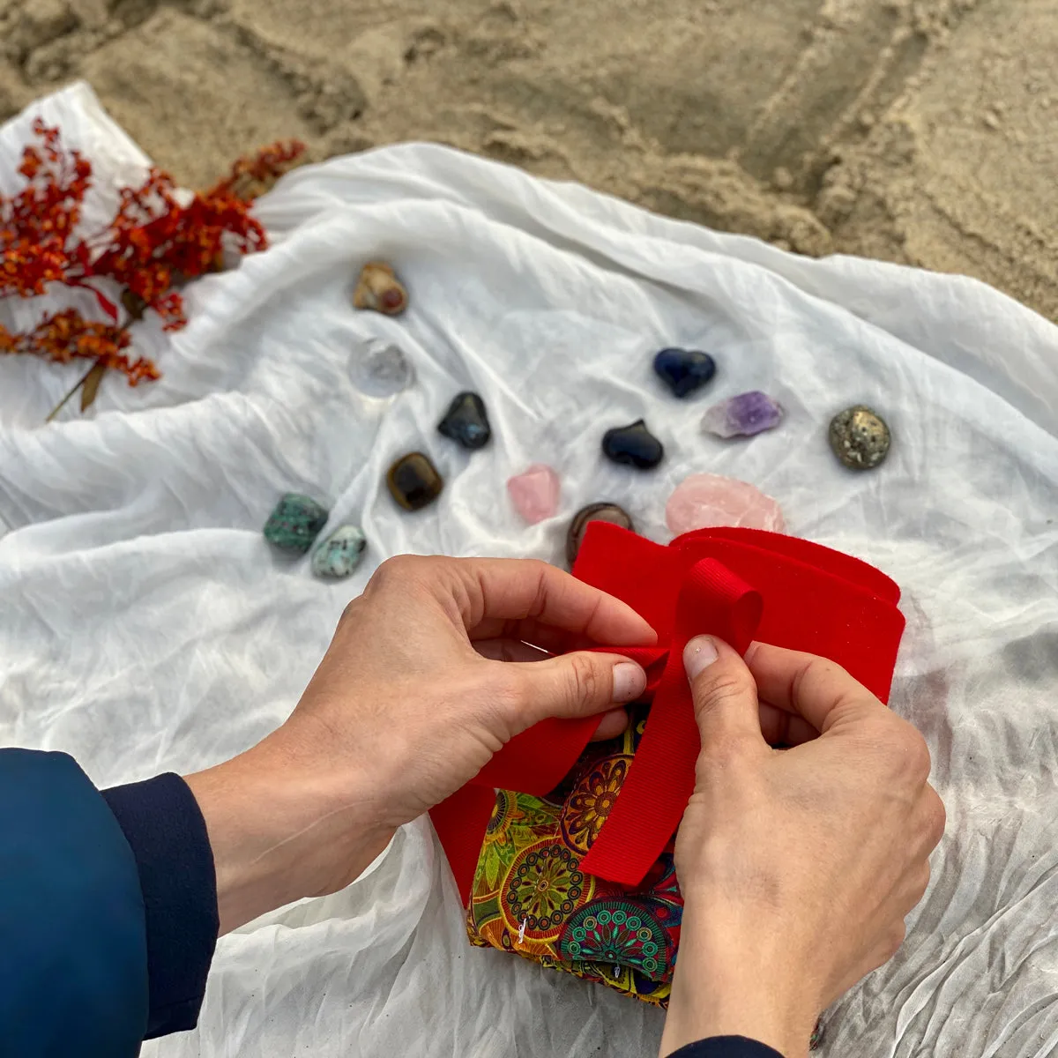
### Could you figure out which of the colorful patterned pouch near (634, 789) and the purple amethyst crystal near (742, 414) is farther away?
purple amethyst crystal

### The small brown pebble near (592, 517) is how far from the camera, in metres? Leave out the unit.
0.655

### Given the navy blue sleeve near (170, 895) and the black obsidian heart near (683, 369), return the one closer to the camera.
navy blue sleeve

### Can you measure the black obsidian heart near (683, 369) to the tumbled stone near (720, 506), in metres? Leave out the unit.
0.070

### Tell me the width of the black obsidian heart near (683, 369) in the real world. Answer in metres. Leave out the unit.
0.028

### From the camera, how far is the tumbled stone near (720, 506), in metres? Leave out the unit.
0.646

